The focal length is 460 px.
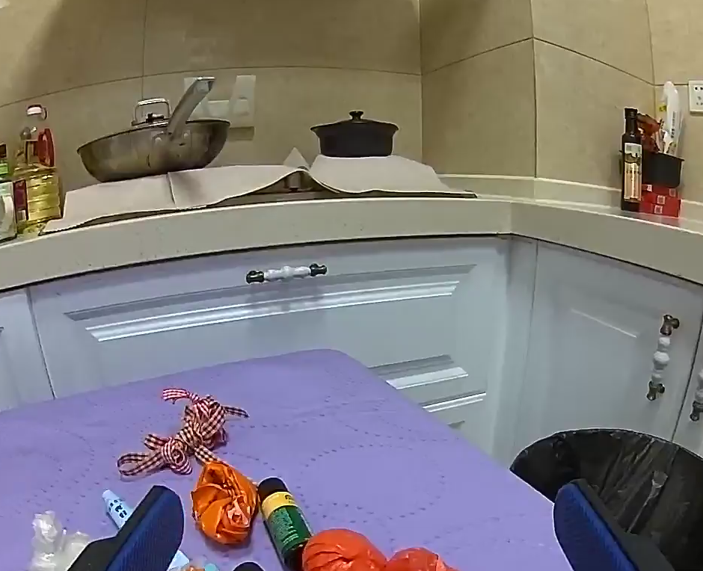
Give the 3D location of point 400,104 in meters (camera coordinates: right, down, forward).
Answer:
(0.137, -0.538, 1.274)

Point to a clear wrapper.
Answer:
[50,541]

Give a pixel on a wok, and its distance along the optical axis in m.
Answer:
[152, 148], 0.737 m

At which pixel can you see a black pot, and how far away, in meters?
(356, 132), 0.936 meters

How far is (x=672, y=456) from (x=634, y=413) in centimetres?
14.7

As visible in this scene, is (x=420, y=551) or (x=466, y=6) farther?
(x=466, y=6)

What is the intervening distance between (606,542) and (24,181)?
1023 millimetres

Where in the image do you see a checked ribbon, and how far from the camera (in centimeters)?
[184,432], 33.2 centimeters

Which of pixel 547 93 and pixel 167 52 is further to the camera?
pixel 167 52

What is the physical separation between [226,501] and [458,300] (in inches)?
24.58

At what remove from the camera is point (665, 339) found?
48.0 cm

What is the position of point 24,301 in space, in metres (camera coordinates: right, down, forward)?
(-0.472, 0.002, 0.542)

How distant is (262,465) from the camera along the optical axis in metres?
0.32

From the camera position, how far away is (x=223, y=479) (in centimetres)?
26.0

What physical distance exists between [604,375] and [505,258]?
0.29 meters

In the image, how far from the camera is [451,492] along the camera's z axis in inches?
11.21

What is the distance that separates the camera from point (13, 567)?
194mm

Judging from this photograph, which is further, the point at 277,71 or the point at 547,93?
the point at 277,71

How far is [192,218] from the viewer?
1.981ft

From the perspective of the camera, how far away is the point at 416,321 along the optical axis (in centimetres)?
78.1

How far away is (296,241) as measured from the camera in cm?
66.2

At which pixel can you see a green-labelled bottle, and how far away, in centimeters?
(283,521), 23.7 centimeters
